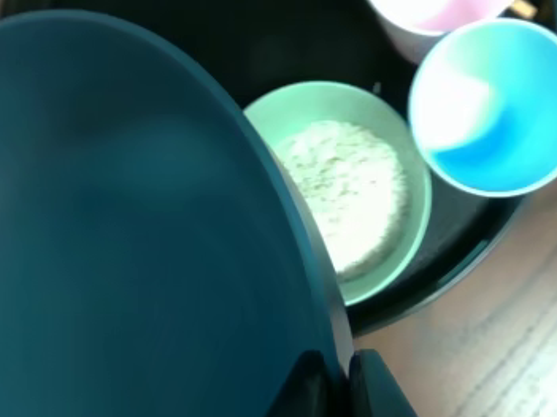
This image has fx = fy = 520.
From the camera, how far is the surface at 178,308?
The depth is 5.7 inches.

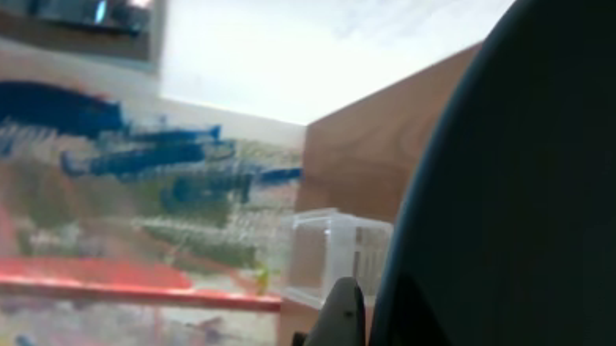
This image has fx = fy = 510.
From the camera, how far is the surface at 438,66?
The depth is 26.5 inches.

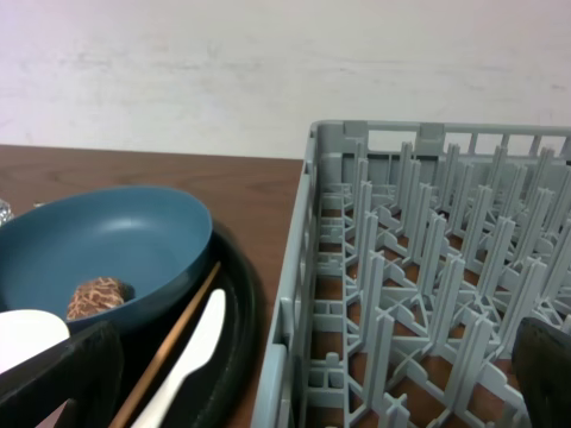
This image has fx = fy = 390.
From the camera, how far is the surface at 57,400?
The depth is 2.9 inches.

